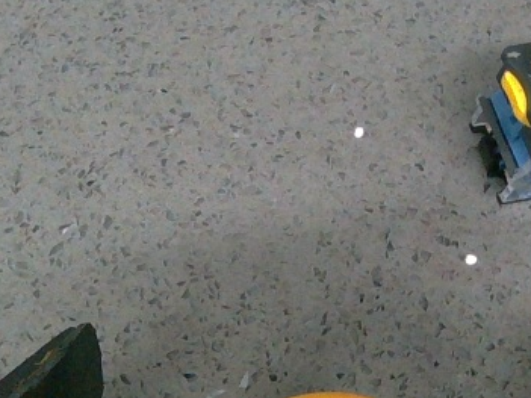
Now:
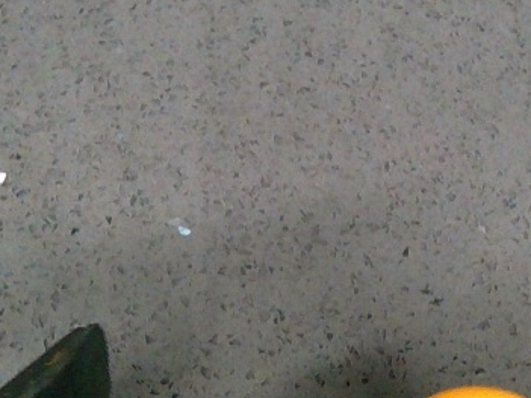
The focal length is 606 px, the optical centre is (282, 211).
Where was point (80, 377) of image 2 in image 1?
on the gripper
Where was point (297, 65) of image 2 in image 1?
out of view
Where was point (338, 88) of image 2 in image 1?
out of view
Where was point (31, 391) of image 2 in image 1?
on the gripper
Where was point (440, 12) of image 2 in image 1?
out of view
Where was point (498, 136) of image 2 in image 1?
out of view
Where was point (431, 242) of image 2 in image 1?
out of view
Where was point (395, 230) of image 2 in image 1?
out of view
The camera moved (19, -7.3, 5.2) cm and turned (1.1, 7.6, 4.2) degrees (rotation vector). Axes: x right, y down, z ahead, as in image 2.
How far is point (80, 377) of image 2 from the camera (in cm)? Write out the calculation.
In image 1: it moves with the camera, so can't triangulate
Depth ≈ 8.7 cm
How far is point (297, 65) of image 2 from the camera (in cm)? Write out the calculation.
In image 1: out of view, so can't triangulate
Depth ≈ 22.1 cm
